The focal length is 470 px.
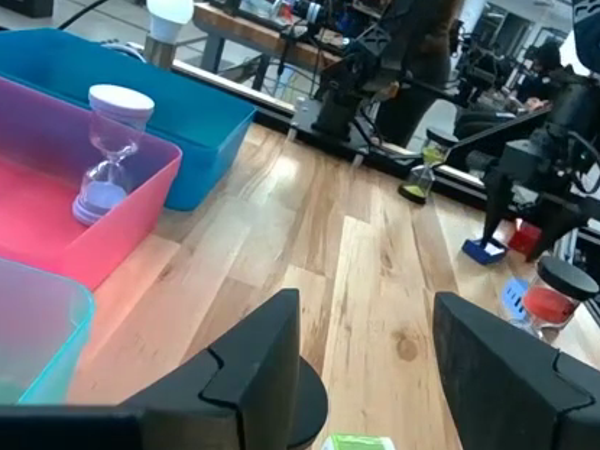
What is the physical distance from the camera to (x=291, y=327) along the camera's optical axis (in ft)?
0.291

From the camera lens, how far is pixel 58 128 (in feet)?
1.322

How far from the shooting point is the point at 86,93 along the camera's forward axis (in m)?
0.604

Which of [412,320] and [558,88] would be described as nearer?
[412,320]

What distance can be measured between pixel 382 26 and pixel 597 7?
27.1 centimetres

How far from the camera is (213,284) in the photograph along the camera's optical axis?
0.346 m

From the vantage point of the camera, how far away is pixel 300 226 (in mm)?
483

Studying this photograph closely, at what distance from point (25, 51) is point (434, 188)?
579 millimetres

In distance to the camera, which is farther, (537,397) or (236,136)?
(236,136)

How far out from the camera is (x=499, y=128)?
56.8cm

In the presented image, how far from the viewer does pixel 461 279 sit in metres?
0.503

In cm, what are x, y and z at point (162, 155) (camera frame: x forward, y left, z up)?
(39.7, 11.4, 5.8)

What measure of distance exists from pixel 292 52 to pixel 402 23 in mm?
1242

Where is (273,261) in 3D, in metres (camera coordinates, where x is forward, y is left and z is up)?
(0.406, 0.022, -0.031)

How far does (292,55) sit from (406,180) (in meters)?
1.260

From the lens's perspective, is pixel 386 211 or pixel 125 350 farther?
pixel 386 211

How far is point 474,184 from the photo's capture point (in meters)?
0.778
